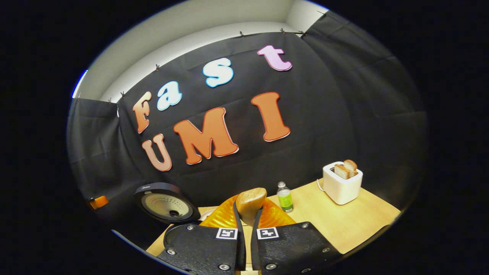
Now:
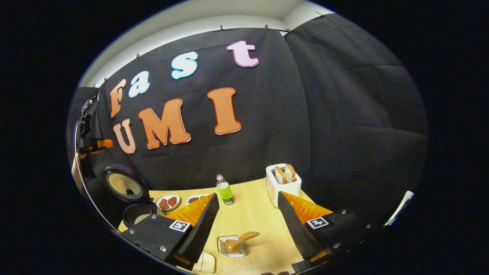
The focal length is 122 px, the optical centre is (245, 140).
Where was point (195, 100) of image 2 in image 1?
[239, 107]
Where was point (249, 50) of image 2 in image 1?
[279, 54]
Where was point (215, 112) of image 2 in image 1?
[262, 118]
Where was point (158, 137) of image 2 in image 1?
[199, 150]
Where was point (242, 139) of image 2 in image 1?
[291, 144]
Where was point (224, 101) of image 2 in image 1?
[270, 106]
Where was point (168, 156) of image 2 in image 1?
[212, 170]
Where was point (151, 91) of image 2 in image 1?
[185, 102]
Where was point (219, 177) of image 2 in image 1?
[281, 184]
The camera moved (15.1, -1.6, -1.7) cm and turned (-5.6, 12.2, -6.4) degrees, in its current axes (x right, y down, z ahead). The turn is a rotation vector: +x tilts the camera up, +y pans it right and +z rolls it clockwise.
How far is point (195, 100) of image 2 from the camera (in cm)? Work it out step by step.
Same point in image 1: (239, 107)
Lens distortion: too large to triangulate
Estimated depth ~ 65.5 cm
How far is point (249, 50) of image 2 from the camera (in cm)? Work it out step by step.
Same point in image 1: (279, 54)
Lens distortion: too large to triangulate
Estimated depth ~ 61.7 cm
